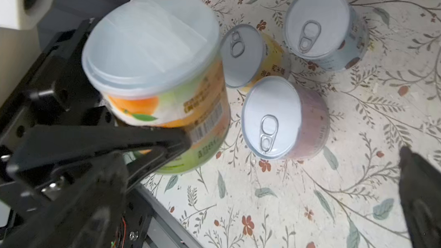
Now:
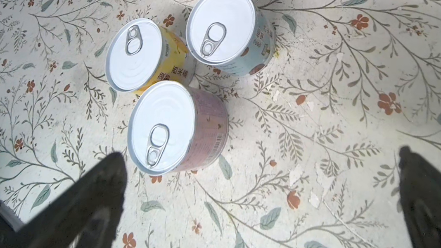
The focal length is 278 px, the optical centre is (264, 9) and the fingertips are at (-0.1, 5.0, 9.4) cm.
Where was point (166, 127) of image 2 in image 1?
[274, 117]
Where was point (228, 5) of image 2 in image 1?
[320, 3]
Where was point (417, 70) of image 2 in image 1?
out of view
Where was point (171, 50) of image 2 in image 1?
[270, 50]
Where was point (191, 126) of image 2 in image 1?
[298, 116]
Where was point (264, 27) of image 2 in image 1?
[357, 20]
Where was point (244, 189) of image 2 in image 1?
[352, 180]
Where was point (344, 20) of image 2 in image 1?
out of view
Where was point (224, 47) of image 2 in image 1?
[321, 42]
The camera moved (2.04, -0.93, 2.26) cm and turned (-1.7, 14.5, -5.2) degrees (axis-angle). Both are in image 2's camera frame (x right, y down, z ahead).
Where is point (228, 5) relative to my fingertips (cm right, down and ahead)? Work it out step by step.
Same point in image 1: (320, 3)
Lens distortion: small
With the camera's turn undone = (320, 3) rotated by (1.7, -14.5, 5.2) degrees = (250, -3)
Disparity in x = 250 - 228 = 22 px
Pixels from centre = 250 - 264 = -14 px
Depth = (focal length · move right - pixels from centre · move ahead) / disparity = (278 · 2.04 - (-14) · 2.26) / 22 = (567.12 - (-31.64)) / 22 = 598.76 / 22 = 27.2 cm
Right of the camera = (x - centre x) · depth / focal length = (228 - 264) · 27.2 / 278 = -3.5 cm
Down from the camera = (y - centre y) · depth / focal length = (5 - 9) · 27.2 / 278 = -0.4 cm
From the fingertips = (right, down, depth) - fingertips = (-3.5, -0.4, 27.2) - (-0.1, 5.0, 9.4) = (-3.4, -5.4, 17.8) cm
Between the fingers? no
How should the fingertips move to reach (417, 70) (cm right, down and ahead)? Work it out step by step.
Same point in image 1: out of view, so can't triangulate
Depth by eye ≈ 24.7 cm
Right of the camera ≈ 13.6 cm
Down from the camera ≈ 5.1 cm
From the fingertips = (right, down, depth) - fingertips = (13.6, 5.1, 24.7) - (-0.1, 5.0, 9.4) = (13.7, 0.1, 15.3) cm
Between the fingers? no
